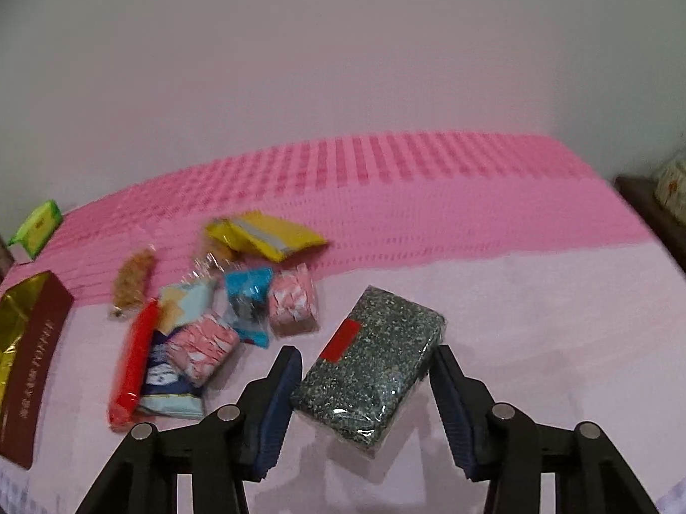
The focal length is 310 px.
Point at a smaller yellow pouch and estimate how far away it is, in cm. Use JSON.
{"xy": [254, 232], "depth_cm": 25.1}
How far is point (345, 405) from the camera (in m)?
0.10
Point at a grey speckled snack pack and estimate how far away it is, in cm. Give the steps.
Location: (371, 363)
Edges: (332, 337), (410, 389)
Size in pixels = √((410 − 332)² + (389 − 337)²) = 94 px
Real size ≈ 3.4 cm
Depth = focal length × real size ÷ size in pixels = 310 × 3.4 ÷ 94 = 11.2 cm
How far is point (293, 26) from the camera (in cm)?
32.2
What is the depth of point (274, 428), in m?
0.08
